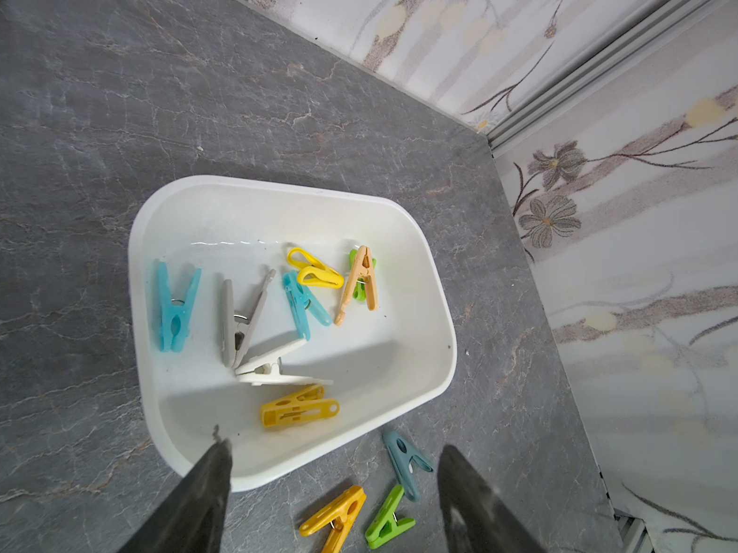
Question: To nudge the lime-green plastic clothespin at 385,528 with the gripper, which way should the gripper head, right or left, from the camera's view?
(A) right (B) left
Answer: (A)

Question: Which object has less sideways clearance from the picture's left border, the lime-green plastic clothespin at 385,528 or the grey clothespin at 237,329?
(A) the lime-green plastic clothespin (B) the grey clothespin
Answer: (B)

